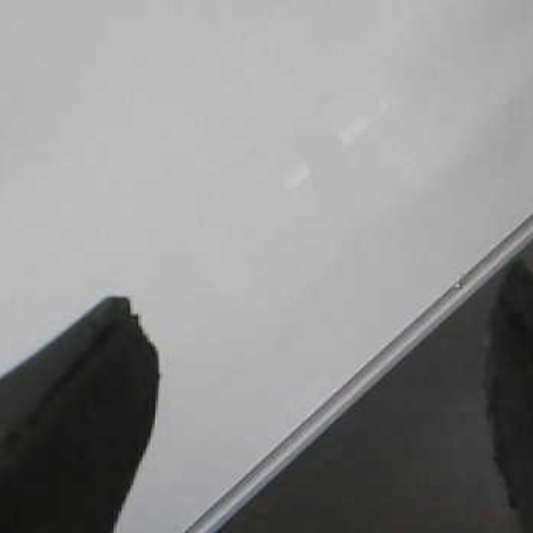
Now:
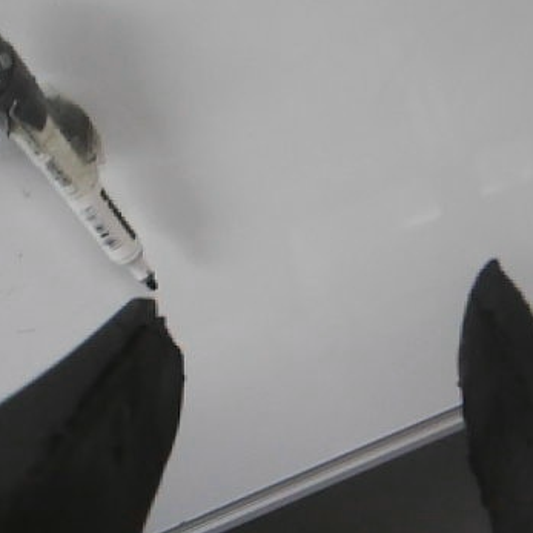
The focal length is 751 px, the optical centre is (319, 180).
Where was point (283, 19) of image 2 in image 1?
[87, 83]
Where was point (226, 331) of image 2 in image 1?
hidden
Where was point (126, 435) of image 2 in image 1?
on the gripper
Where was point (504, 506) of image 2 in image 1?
on the gripper
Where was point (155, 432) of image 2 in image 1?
on the gripper
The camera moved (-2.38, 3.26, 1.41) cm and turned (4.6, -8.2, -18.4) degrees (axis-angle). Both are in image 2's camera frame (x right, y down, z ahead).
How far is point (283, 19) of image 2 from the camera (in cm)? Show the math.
Same point in image 1: (87, 83)
Lens distortion: small
Corrected for the turn = (87, 83) rotated by (-4.6, 8.2, 18.4) degrees = (231, 96)
Shift in y = 96 - 19 = 77 px
Pixels from centre = 96 - 180 = -84 px
Depth = (focal length * move down - pixels from centre * move ahead) / shift = (751 * 3.26 - (-84) * 1.41) / 77 = (2448.26 - (-118.44)) / 77 = 2566.7 / 77 = 33.3 cm
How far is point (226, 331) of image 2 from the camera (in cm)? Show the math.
Same point in image 1: hidden, so can't triangulate
Depth by eye: about 38.8 cm
